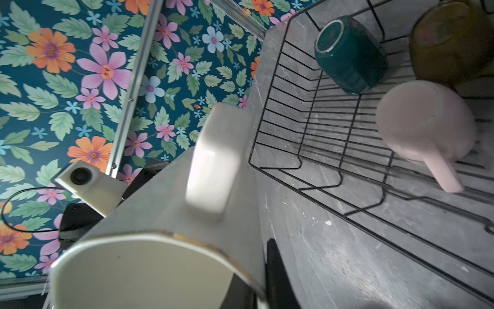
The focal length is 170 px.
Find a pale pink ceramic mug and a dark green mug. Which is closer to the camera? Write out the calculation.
Pale pink ceramic mug: at (424, 117), depth ≈ 16.2 cm
Dark green mug: at (350, 54), depth ≈ 25.5 cm
Depths: 16.2 < 25.5
Answer: pale pink ceramic mug
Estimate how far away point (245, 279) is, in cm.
6.0
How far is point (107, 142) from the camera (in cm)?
57.7
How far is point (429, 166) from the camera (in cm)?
18.1
